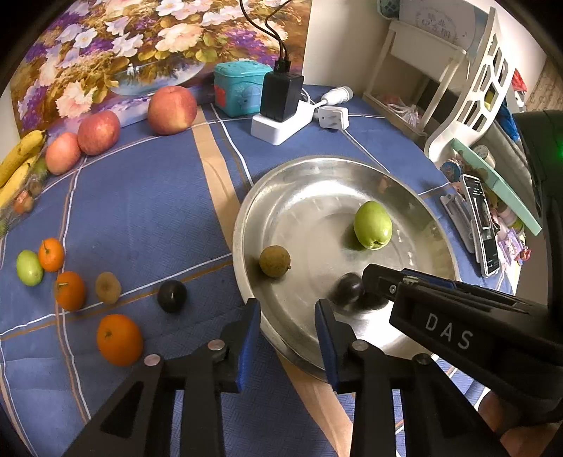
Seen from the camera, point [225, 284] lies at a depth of 0.171 m.
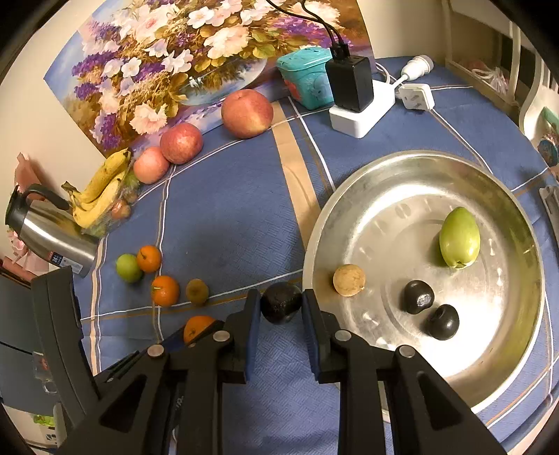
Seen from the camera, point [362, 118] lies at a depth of 0.213 m.
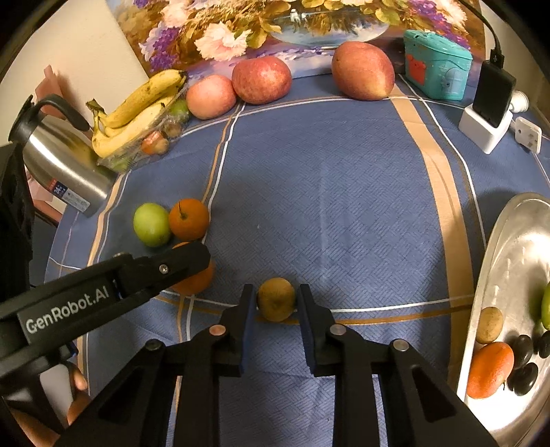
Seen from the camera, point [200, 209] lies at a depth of 0.171 m.
